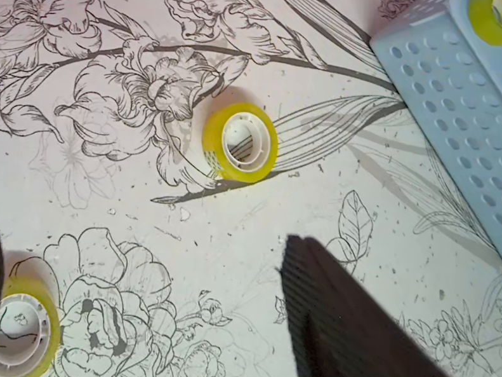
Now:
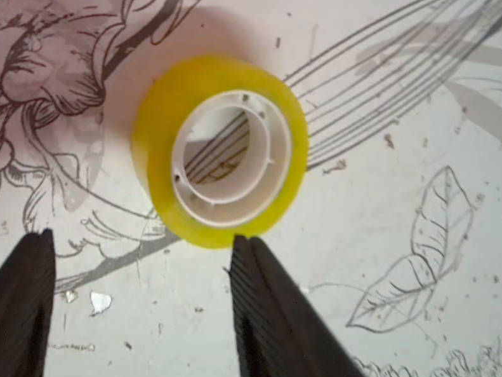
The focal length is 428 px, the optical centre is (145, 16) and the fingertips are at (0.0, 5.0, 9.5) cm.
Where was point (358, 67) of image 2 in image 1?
[302, 126]
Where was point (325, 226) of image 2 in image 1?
[291, 206]
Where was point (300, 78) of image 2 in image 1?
[276, 125]
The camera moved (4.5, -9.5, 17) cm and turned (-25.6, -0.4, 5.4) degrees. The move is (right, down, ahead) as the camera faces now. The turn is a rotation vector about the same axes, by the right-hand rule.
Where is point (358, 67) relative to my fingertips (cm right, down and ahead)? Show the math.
In image 1: (302, 126)
Lens distortion: small, but non-square pixels can throw off triangulation
Depth by eye ≈ 14.5 cm
Right of the camera ≈ 7.3 cm
Down from the camera ≈ 1.6 cm
From the fingertips = (right, down, depth) − fingertips = (7.3, 1.6, 14.5) − (0.0, 5.0, 9.5) = (7.3, -3.4, 5.0) cm
Between the fingers? no
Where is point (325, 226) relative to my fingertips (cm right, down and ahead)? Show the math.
In image 1: (291, 206)
Lens distortion: small
With the camera's turn undone = (291, 206) rotated by (25.6, 0.4, -5.4) degrees = (290, -9)
Disparity in y = -9 − 226 = -235 px
Pixels from centre = -9 − 16 = -25 px
Depth = (focal length × move down − pixels from centre × move ahead) ÷ disparity = (428 × (-9.5) − (-25) × 17) ÷ (-235) = (-4066 − (-425)) ÷ (-235) = -3641 ÷ (-235) = 15.5 cm
Right of the camera ≈ 6.5 cm
Down from the camera ≈ 7.1 cm
From the fingertips = (right, down, depth) − fingertips = (6.5, 7.1, 15.5) − (0.0, 5.0, 9.5) = (6.5, 2.1, 6.0) cm
Between the fingers? no
